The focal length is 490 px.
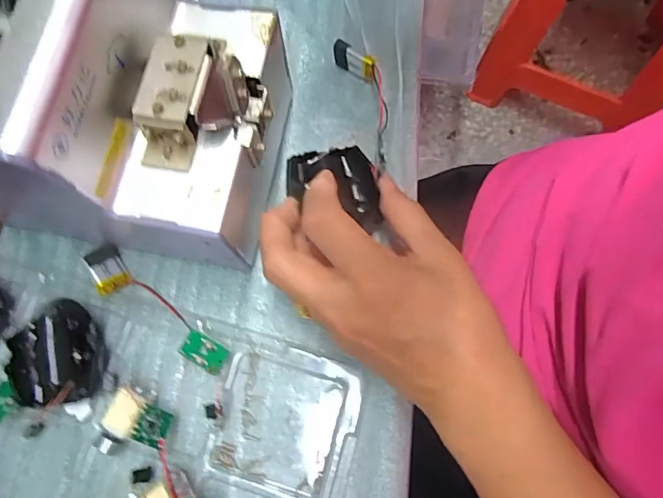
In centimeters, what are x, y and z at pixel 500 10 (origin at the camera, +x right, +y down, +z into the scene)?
(40.5, -57.6, 119.6)

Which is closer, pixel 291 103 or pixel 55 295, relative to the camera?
pixel 55 295

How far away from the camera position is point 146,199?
0.231 meters

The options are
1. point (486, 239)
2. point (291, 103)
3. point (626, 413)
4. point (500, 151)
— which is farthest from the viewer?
point (500, 151)

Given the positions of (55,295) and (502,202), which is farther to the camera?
(502,202)

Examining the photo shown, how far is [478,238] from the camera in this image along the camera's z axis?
403 mm

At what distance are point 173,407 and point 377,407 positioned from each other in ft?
0.384

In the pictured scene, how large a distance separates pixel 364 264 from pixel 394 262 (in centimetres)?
1.4

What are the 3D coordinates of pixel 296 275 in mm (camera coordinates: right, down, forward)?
(-17, 13, 238)

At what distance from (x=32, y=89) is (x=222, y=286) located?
0.510ft

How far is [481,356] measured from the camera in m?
0.231

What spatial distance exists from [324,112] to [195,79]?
12.3 cm

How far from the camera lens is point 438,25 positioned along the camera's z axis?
29.66 inches

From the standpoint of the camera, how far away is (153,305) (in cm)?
29.6

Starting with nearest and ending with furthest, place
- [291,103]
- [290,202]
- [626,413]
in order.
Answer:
[626,413]
[290,202]
[291,103]

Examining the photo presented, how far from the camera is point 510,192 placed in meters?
0.400

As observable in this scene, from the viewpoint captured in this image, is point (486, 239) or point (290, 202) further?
point (486, 239)

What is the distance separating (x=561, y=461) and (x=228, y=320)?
186mm

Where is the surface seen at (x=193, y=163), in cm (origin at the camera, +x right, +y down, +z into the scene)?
(-6.7, -4.1, 23.4)

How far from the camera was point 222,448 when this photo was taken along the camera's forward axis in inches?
10.77

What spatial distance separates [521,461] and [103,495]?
0.221 meters

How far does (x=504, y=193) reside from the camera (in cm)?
40.7

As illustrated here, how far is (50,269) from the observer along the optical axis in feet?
1.003
